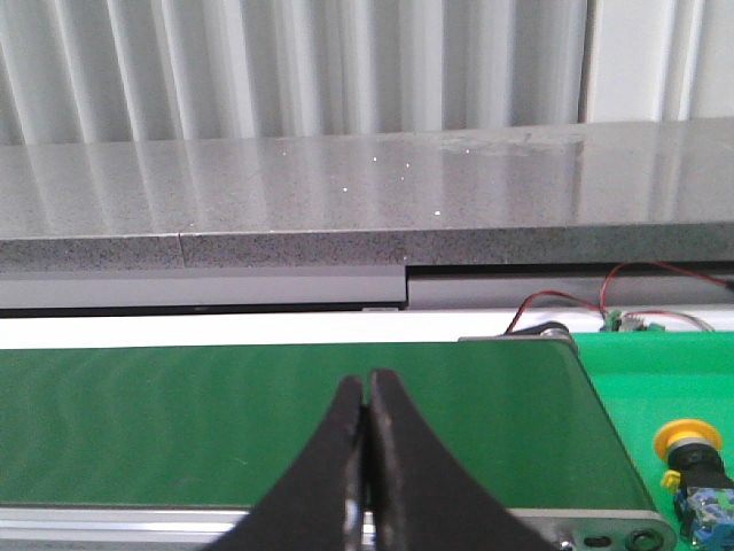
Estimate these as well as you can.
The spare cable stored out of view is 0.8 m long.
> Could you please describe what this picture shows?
A dark gripper reaches in from the bottom edge towards a dark green panel with metal edging, with red wires and small parts to the right and a speckled grey slab and a pale ridged surface behind.
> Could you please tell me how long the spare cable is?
The spare cable is 0.8 m long.
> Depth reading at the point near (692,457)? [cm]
33.7 cm
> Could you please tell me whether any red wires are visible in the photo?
Yes, there are red wires visible.
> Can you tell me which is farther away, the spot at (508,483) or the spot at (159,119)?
the spot at (159,119)
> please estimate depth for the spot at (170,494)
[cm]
27.6 cm
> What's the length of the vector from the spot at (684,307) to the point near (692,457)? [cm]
26.5 cm
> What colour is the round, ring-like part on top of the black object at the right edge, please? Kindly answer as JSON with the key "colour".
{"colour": "yellow"}
